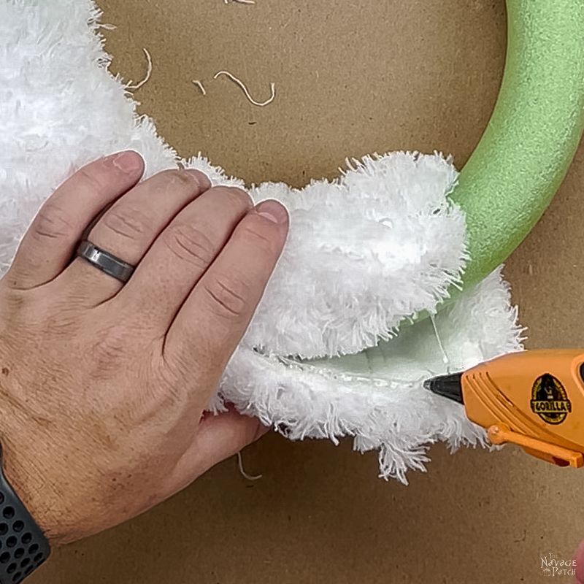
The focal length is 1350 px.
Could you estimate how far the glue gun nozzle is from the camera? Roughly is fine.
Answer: 0.53 m
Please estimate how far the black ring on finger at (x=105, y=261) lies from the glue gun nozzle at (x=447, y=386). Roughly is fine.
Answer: 0.14 m
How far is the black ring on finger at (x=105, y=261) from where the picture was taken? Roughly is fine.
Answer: 0.49 m
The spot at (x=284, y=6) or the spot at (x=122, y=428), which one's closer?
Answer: the spot at (x=122, y=428)
